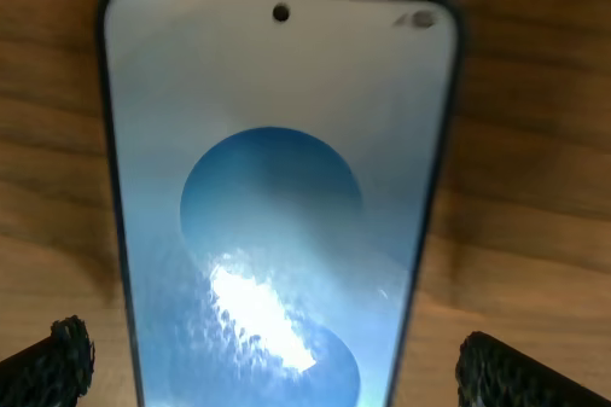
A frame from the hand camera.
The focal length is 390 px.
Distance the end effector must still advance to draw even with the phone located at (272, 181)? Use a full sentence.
In the pointing direction, the distance still to close between the jaws and the phone located at (272, 181) is 1.5 cm.
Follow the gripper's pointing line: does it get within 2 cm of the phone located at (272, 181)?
No
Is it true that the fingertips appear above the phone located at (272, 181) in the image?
No.
